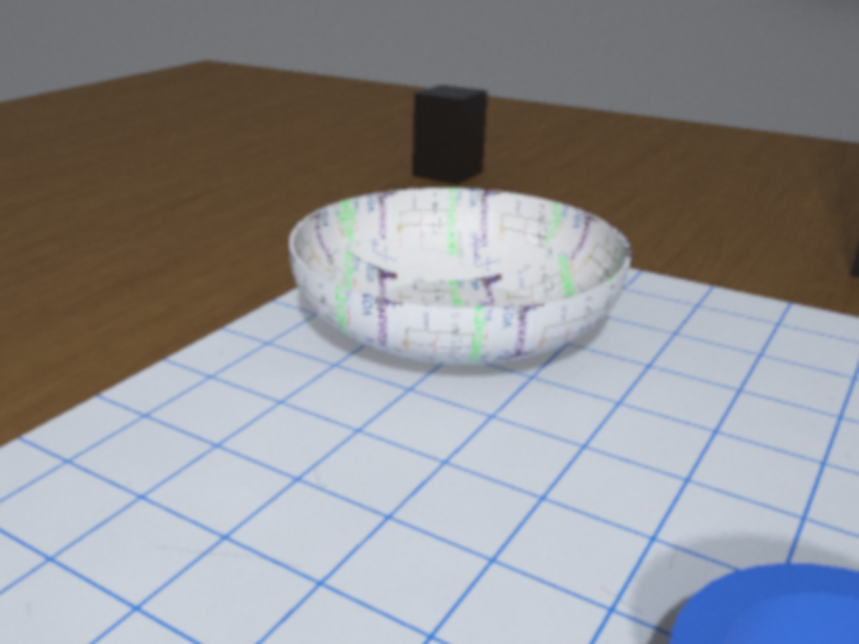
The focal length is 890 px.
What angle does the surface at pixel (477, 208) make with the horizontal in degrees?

approximately 81°

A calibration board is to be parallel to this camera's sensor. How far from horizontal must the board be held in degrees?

approximately 64°

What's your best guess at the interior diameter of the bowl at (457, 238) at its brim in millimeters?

approximately 170 millimetres

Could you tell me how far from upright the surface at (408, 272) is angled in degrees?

approximately 62°

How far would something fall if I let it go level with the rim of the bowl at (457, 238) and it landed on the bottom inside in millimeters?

approximately 45 millimetres

